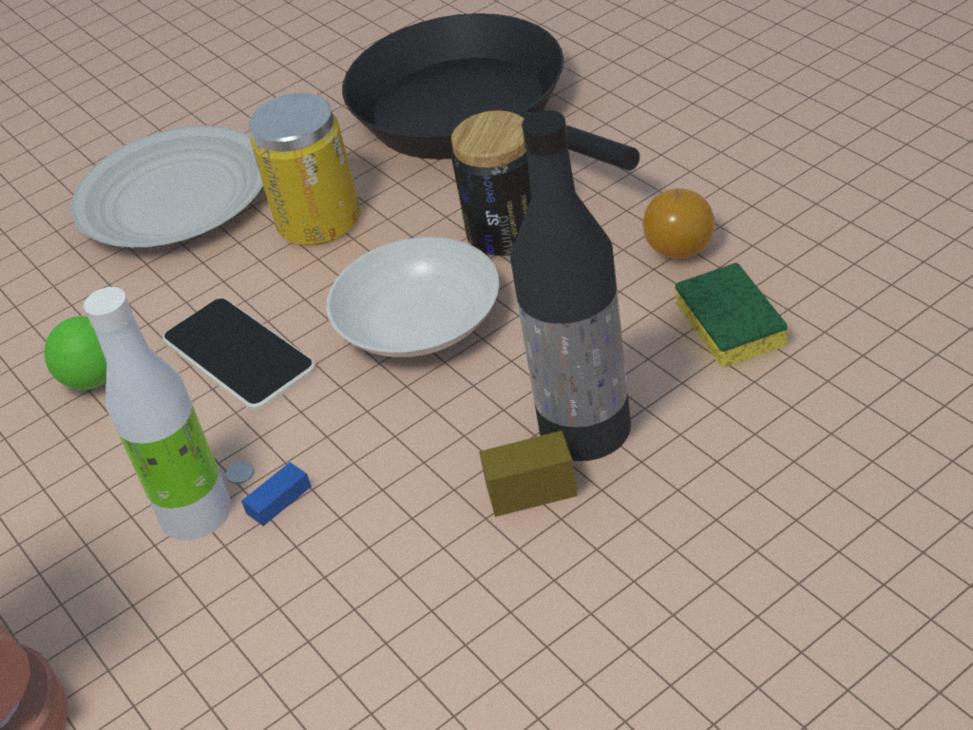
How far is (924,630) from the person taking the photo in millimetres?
989

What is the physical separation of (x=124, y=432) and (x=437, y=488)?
25.1 centimetres

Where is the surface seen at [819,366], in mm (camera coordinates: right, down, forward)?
(278, 1, 1189)

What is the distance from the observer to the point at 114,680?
105.7 centimetres

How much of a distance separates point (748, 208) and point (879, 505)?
381 mm

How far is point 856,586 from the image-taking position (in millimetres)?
1024

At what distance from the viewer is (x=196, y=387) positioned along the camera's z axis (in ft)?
4.203

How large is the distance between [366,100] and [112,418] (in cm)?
61.0

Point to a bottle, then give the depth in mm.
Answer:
[157, 424], 1060 mm

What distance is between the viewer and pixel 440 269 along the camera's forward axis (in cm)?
133.2

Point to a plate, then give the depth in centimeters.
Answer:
(167, 186), 151.3 centimeters

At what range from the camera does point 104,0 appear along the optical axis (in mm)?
1855

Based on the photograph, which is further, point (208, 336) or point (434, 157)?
point (434, 157)

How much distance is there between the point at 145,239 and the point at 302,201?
0.611 feet

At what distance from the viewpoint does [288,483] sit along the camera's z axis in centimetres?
115.3

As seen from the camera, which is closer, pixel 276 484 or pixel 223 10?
pixel 276 484

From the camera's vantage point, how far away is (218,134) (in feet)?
5.067

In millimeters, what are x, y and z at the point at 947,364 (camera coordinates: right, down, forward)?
(379, 0, 1170)

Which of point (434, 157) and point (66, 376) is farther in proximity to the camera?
point (434, 157)
